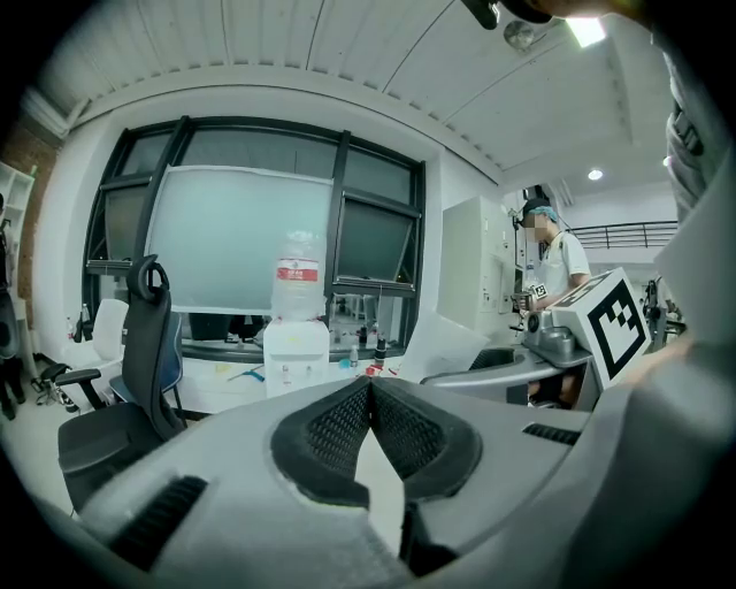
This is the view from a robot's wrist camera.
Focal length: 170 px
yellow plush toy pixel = Not in this picture
